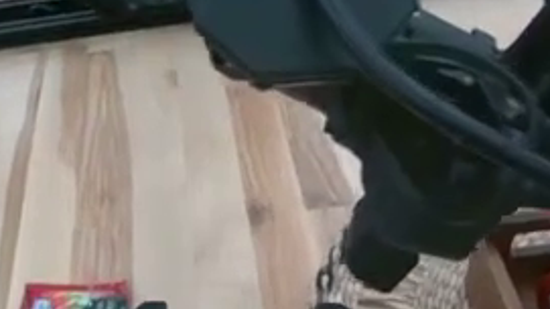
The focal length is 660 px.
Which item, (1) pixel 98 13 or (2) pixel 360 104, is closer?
(2) pixel 360 104

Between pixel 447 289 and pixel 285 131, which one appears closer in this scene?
pixel 447 289

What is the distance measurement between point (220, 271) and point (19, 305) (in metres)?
0.143

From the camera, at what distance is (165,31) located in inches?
27.37

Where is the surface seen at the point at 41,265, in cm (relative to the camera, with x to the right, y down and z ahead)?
(-17.2, 8.1, 46.1)

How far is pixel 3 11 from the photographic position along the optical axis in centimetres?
71.2

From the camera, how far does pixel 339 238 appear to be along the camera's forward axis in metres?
0.474

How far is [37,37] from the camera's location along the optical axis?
2.254 feet

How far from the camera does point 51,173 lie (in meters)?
0.535

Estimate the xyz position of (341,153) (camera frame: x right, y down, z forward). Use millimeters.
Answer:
(52, 0, 547)

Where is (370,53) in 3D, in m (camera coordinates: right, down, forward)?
(0.026, -0.028, 0.194)

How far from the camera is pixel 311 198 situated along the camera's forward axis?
51.0 centimetres

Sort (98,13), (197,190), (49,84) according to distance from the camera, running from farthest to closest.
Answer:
(98,13) → (49,84) → (197,190)

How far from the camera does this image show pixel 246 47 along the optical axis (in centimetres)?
19.5

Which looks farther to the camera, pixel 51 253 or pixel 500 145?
pixel 51 253

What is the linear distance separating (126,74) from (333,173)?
240mm

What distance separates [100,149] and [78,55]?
0.511ft

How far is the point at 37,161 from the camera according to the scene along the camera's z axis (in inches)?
21.61

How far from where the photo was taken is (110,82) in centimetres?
63.0

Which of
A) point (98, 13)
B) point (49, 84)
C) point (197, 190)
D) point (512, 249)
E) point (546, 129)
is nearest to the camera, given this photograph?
point (546, 129)

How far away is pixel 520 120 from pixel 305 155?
12.46 inches

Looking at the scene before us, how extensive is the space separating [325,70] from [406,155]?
2.24 inches

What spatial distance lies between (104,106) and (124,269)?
0.199m
